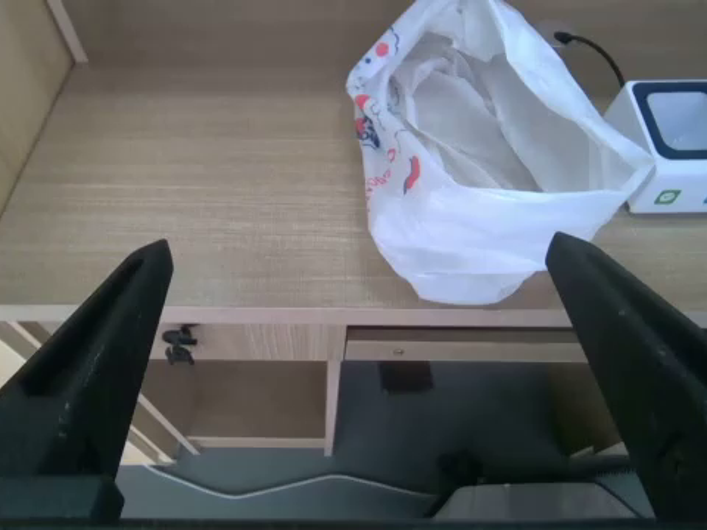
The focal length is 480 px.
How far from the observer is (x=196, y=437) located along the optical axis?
86.0 centimetres

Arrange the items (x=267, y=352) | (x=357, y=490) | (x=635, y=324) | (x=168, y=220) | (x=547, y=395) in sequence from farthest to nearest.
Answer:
(x=547, y=395), (x=357, y=490), (x=267, y=352), (x=168, y=220), (x=635, y=324)

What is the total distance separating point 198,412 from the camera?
34.63 inches

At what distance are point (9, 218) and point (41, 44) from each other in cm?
19.5

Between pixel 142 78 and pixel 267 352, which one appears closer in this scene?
pixel 267 352

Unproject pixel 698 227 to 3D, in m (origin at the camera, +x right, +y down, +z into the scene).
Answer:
(0.307, -0.033, 0.458)

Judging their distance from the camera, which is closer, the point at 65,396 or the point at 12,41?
the point at 65,396

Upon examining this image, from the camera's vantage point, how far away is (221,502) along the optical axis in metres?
0.914

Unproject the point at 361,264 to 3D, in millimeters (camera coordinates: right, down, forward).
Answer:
(6, 0, 404)

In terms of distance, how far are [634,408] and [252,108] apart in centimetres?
48.2

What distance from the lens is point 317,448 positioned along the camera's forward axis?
982mm

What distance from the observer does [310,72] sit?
547 millimetres

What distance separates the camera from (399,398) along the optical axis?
41.41 inches

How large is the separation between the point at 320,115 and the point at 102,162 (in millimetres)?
222

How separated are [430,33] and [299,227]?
0.271m

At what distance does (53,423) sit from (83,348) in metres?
0.020

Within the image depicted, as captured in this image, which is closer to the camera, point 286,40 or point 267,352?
point 267,352

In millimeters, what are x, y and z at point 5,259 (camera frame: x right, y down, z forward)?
(-291, -4, 380)

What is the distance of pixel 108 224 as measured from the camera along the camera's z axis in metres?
0.407

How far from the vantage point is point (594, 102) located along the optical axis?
549 millimetres

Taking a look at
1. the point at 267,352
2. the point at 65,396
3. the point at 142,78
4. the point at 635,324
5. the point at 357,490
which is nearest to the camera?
the point at 65,396

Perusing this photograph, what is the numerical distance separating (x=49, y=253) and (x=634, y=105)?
0.522 metres

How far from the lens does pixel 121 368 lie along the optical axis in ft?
0.302
